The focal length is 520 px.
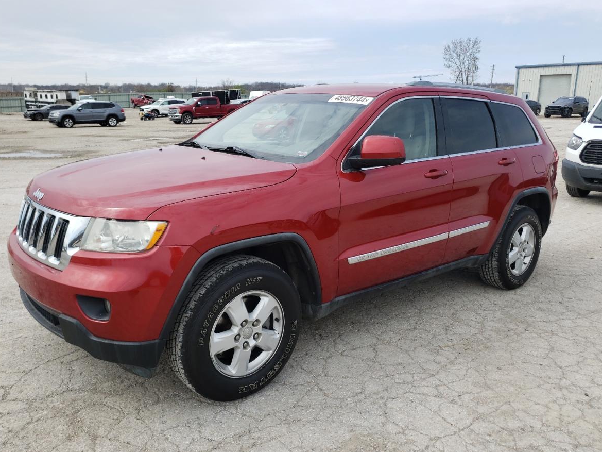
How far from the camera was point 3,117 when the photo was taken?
44.3m

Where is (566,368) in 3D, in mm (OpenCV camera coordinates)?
(1762, 948, 3483)

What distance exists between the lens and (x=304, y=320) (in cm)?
354

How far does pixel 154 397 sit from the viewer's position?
3052 mm

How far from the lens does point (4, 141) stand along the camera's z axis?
20091 millimetres

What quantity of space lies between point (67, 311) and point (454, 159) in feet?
9.59

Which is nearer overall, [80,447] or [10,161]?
[80,447]

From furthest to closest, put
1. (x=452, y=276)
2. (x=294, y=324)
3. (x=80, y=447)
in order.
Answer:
(x=452, y=276)
(x=294, y=324)
(x=80, y=447)

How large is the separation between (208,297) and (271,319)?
1.76 ft

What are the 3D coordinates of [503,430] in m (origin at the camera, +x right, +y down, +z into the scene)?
(1.09, 1.10, 2.82)

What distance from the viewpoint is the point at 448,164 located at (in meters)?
3.98

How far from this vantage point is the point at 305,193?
3.12 m

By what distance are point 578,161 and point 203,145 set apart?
718cm

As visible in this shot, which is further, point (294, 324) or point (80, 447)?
point (294, 324)

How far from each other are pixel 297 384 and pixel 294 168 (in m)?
1.34

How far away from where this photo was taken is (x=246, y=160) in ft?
11.0

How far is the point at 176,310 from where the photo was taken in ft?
8.75

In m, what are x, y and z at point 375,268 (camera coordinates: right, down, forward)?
(0.51, 0.29, 3.58)

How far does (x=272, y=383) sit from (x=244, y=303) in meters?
0.66

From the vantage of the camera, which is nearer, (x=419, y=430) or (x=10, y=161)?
(x=419, y=430)

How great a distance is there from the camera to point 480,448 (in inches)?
105

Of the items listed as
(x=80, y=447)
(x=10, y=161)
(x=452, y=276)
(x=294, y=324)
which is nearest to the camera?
(x=80, y=447)

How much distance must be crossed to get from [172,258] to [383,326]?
6.82 feet
